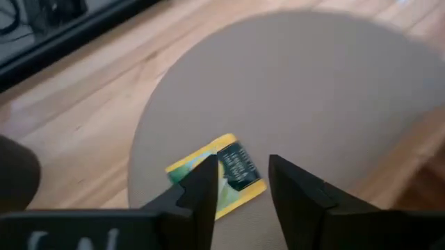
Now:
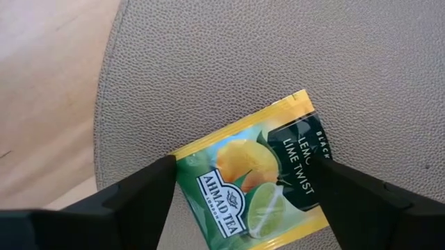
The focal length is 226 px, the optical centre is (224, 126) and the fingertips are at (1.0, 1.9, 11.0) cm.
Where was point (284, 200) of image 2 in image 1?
[228, 186]
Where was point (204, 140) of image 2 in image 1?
[183, 160]
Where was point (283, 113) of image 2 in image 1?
[221, 143]
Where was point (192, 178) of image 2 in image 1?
[179, 179]
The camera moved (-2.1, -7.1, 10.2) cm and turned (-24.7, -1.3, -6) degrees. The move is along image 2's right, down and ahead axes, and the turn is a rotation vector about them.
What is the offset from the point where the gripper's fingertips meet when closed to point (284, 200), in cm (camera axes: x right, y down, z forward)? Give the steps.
In image 1: (228, 186)
Lens distortion: small
With the camera's turn undone = (228, 186) rotated by (24.7, 1.3, 6) degrees = (232, 87)
Disparity in y = 87 - 200 = -113 px
Pixels from centre = 87 - 126 = -39 px
Depth = (focal length * move down - pixels from centre * move ahead) / disparity = (226 * (-7.1) - (-39) * 10.2) / (-113) = (-1604.6 - (-397.8)) / (-113) = -1206.8 / (-113) = 10.7 cm
Right of the camera = (x - centre x) * depth / focal length = (284 - 224) * 10.7 / 226 = 2.8 cm
Down from the camera = (y - centre y) * depth / focal length = (200 - 126) * 10.7 / 226 = 3.5 cm
From the fingertips = (right, down, depth) - fingertips = (2.8, 3.5, 10.7) - (1.0, 1.9, 11.0) = (1.8, 1.6, -0.3) cm
Between the fingers? maybe
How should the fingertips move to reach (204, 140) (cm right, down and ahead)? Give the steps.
In image 1: (183, 160)
Lens distortion: small
With the camera's turn undone = (183, 160) rotated by (24.7, 1.3, 6) degrees = (189, 56)
Disparity in y = 56 - 140 = -84 px
Pixels from centre = 56 - 126 = -70 px
Depth = (focal length * move down - pixels from centre * move ahead) / disparity = (226 * (-7.1) - (-70) * 10.2) / (-84) = (-1604.6 - (-714)) / (-84) = -890.6 / (-84) = 10.6 cm
Right of the camera = (x - centre x) * depth / focal length = (204 - 224) * 10.6 / 226 = -0.9 cm
Down from the camera = (y - centre y) * depth / focal length = (140 - 126) * 10.6 / 226 = 0.7 cm
From the fingertips = (right, down, depth) - fingertips = (-0.9, 0.7, 10.6) - (1.0, 1.9, 11.0) = (-1.9, -1.2, -0.4) cm
Between the fingers? maybe
